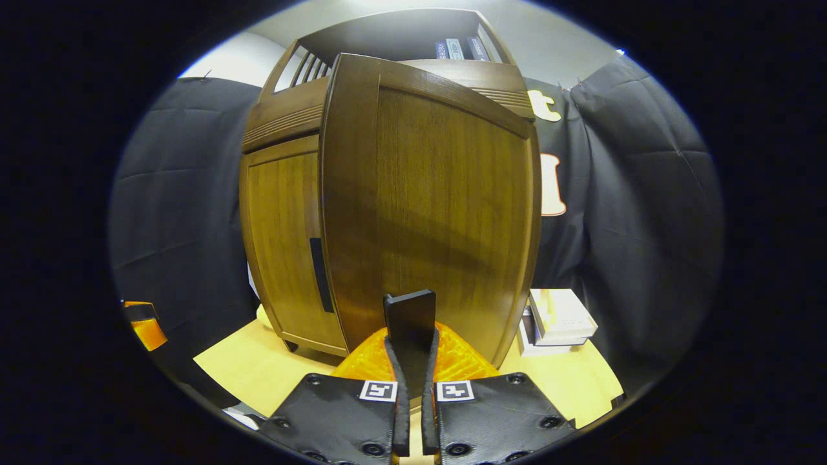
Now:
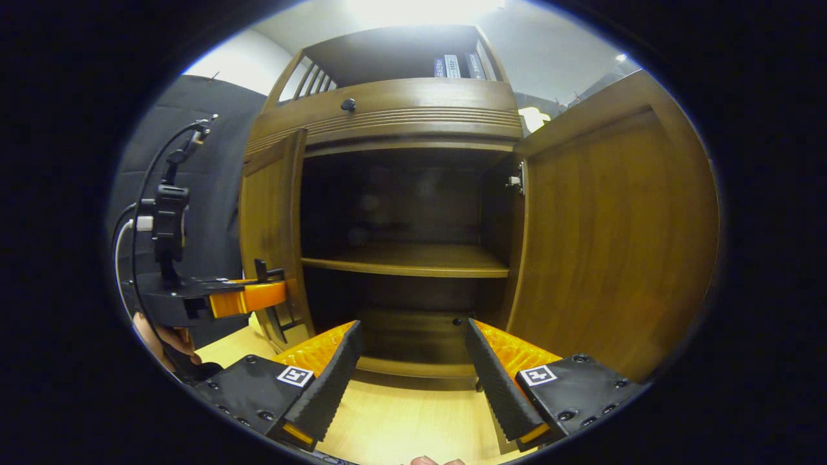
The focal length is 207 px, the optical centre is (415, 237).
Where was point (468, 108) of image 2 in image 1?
[477, 89]
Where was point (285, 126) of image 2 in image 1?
[285, 113]
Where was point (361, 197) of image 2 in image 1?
hidden
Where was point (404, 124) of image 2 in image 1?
hidden
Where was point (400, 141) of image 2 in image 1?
hidden
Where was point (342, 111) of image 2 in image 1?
hidden
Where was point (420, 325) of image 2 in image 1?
hidden
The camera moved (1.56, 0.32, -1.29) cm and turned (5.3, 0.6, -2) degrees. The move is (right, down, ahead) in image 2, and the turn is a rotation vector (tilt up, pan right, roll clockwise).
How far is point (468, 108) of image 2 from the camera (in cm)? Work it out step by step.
Match in image 1: (477, 89)
Lens distortion: too large to triangulate
Estimated depth ≈ 24.9 cm
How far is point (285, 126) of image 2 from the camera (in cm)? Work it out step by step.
Match in image 1: (285, 113)
Lens distortion: too large to triangulate
Estimated depth ≈ 28.5 cm
